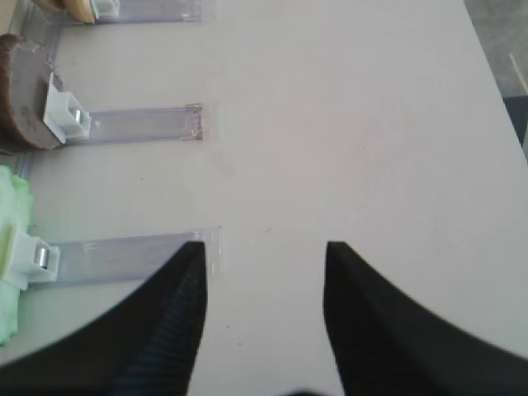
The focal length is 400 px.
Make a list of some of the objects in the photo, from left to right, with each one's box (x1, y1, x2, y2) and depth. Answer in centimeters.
- green object: [0, 167, 34, 346], 28.9 cm
- white plastic clip: [0, 227, 60, 290], 28.0 cm
- brown round object: [0, 35, 60, 155], 30.1 cm
- clear plastic strip: [29, 228, 222, 290], 32.0 cm
- white plastic clip: [44, 73, 92, 144], 33.3 cm
- clear plastic strip: [67, 104, 204, 145], 37.7 cm

